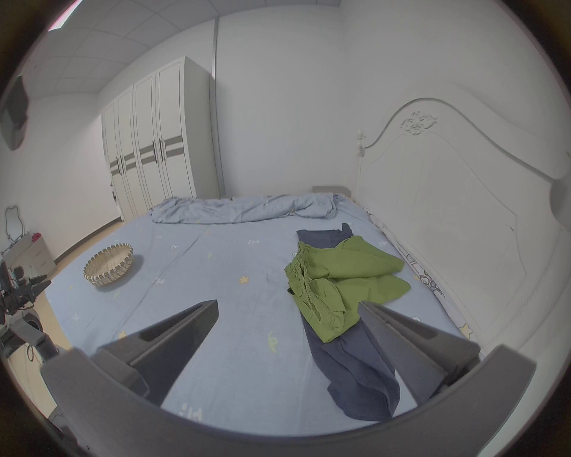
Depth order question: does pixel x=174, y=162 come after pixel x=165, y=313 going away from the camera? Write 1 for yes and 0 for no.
1
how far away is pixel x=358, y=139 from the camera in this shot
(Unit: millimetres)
1062
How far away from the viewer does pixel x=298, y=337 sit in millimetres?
307
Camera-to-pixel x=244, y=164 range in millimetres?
1736
